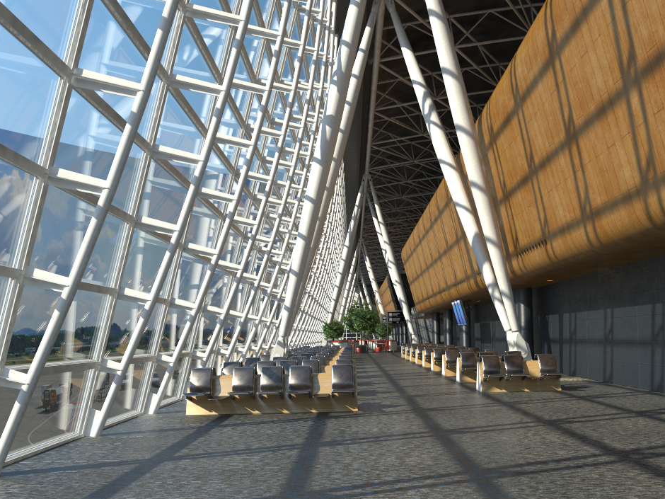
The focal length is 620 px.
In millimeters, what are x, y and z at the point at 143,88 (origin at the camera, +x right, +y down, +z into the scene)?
(-2037, -1722, 6985)

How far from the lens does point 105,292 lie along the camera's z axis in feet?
29.7

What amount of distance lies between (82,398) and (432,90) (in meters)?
36.6

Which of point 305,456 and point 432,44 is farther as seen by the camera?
point 432,44

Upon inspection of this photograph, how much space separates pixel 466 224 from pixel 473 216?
1.25 ft

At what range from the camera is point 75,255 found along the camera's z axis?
8.08 m

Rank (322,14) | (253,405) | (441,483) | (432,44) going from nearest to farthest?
(441,483)
(253,405)
(322,14)
(432,44)

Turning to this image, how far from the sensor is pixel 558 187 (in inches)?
556

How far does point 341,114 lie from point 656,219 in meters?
10.5

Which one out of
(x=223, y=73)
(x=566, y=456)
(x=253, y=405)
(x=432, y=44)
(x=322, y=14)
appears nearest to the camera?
(x=566, y=456)

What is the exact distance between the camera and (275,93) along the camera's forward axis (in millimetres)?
18306

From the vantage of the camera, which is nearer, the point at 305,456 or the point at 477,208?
the point at 305,456

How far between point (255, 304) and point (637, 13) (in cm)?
1584

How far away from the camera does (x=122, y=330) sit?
33.3 ft

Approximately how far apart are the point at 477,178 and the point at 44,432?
1419cm

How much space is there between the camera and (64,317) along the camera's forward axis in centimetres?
672

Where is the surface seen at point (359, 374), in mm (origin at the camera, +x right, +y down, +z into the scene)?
(968, 4561, 22411)

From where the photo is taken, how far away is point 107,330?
30.7ft

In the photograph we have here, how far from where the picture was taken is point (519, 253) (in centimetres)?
1827

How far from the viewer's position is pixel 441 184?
1078 inches

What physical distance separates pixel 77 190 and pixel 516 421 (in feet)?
23.5

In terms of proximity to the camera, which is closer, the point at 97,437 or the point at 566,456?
the point at 566,456

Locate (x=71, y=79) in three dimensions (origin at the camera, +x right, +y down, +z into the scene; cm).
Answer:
(-284, -183, 707)
